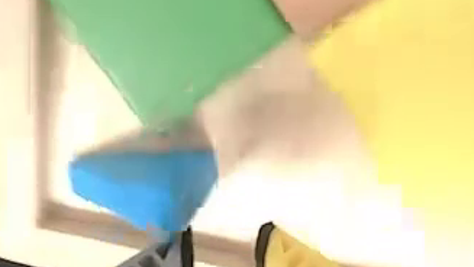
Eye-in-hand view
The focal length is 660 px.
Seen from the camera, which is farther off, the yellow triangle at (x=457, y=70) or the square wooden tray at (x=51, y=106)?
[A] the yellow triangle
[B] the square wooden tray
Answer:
B
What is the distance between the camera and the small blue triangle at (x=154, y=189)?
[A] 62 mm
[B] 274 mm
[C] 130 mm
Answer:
C
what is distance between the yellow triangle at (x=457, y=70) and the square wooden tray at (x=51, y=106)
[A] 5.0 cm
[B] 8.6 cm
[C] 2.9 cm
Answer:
B
